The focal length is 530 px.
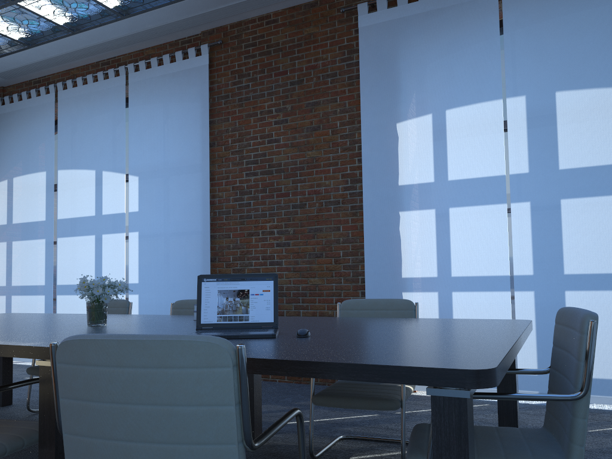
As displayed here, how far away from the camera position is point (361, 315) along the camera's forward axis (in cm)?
357

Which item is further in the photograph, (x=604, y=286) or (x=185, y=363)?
(x=604, y=286)

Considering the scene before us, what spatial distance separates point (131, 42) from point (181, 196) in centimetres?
204

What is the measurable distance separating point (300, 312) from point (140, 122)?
3.11m

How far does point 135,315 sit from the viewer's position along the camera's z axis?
416 centimetres

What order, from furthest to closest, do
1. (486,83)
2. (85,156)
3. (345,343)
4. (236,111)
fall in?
1. (85,156)
2. (236,111)
3. (486,83)
4. (345,343)

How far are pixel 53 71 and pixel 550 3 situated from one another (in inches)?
245

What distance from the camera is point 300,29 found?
5627 millimetres

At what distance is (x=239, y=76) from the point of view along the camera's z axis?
5.94m

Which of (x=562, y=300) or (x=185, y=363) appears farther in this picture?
(x=562, y=300)

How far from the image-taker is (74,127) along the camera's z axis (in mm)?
6968

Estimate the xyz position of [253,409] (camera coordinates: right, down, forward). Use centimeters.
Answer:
(-35, 106, 353)

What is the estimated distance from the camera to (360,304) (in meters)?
3.59

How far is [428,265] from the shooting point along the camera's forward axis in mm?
4844

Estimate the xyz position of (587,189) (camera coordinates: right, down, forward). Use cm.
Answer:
(229, -49, 430)

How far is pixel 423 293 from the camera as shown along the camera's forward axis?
4.85 meters

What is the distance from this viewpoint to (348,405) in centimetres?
293

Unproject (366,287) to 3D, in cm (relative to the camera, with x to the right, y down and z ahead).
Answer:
(58, 36, 510)

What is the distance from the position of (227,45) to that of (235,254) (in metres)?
2.39

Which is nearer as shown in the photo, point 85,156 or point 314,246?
point 314,246

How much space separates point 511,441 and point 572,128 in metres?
3.21

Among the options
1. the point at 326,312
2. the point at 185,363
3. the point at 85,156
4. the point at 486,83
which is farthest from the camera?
the point at 85,156

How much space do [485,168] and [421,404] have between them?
211cm
